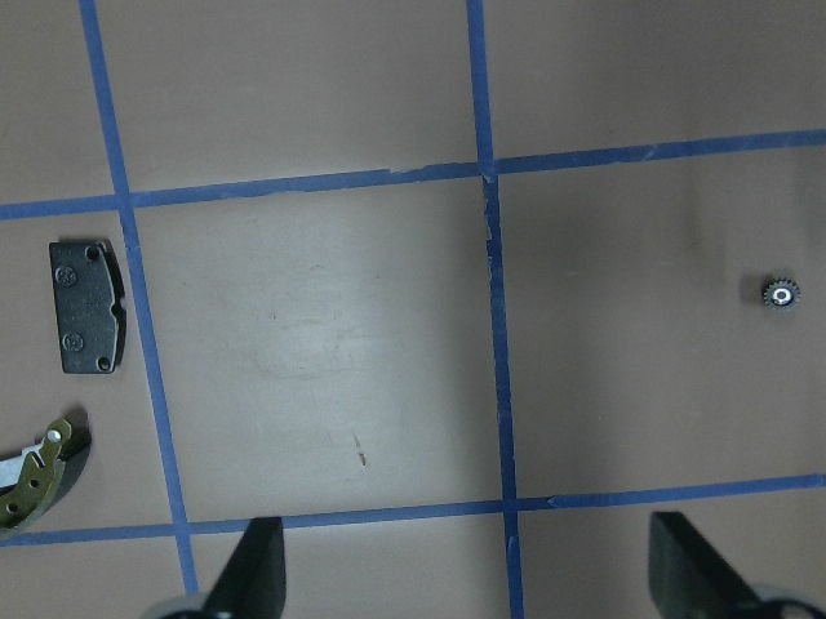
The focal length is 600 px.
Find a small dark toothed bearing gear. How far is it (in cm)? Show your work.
Pixel: (781, 293)
Edge pixels: (763, 294), (800, 294)
Apparent size = 800 − 763 = 37 px
Actual size ≈ 2.4 cm
Depth = focal length × actual size / apparent size = 600 × 2.4 / 37 = 38.9 cm
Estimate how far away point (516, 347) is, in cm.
40.9
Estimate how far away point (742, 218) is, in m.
0.390
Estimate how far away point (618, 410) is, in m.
0.417
